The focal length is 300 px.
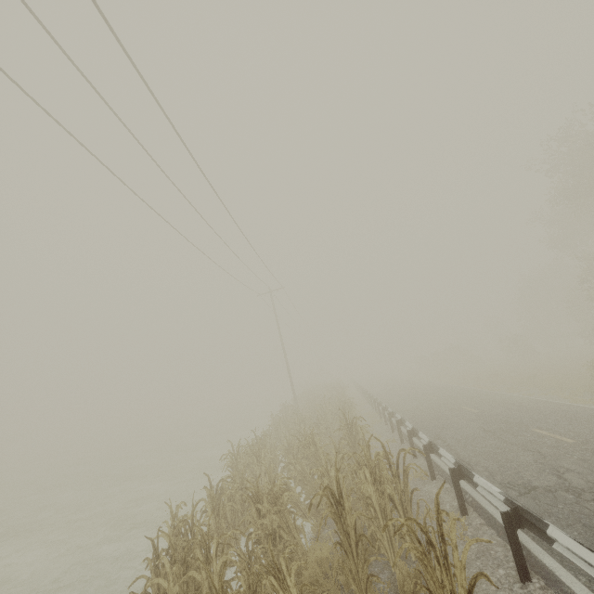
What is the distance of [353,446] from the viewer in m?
9.79

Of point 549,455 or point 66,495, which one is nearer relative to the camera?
point 549,455

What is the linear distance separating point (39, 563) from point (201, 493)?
199 inches

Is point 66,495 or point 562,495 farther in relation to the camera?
point 66,495

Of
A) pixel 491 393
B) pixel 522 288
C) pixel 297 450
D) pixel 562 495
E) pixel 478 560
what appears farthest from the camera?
pixel 522 288

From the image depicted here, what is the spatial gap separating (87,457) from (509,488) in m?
34.5

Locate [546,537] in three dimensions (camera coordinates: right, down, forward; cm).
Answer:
(347, 335, 414)

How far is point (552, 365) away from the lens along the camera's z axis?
2530cm

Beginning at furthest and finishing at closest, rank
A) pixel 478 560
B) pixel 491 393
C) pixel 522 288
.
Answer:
pixel 522 288, pixel 491 393, pixel 478 560

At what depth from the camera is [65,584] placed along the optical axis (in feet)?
24.7

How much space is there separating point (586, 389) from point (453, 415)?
25.1ft

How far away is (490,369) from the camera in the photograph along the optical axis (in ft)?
104

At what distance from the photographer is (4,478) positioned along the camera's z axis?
80.2ft

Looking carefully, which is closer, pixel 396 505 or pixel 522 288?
pixel 396 505

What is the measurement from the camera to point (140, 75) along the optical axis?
22.8 feet

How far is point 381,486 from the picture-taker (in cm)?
546

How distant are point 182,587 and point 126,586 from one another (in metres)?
3.86

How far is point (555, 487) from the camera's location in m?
6.28

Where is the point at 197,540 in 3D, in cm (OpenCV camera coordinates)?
(-164, 401, 489)
